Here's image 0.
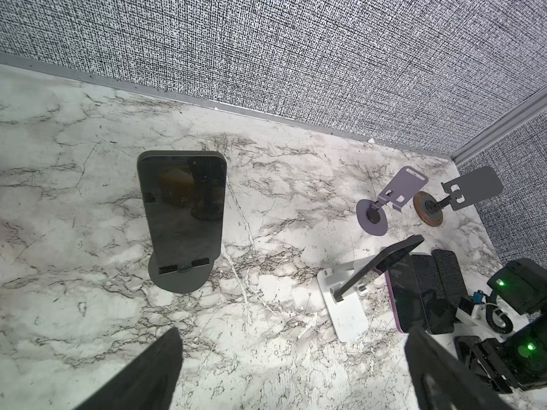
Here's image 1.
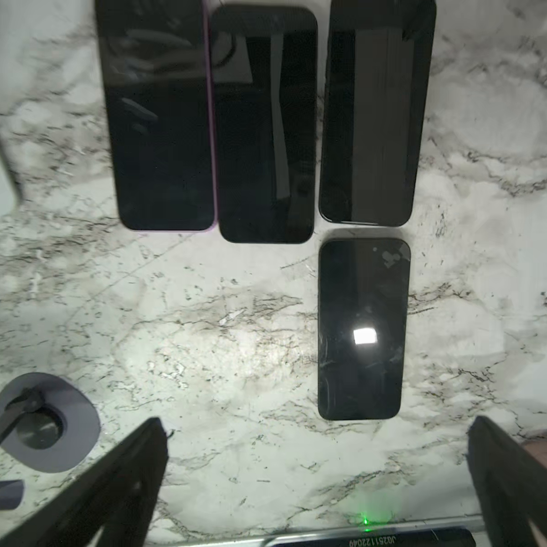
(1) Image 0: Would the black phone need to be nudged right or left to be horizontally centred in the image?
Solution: Right
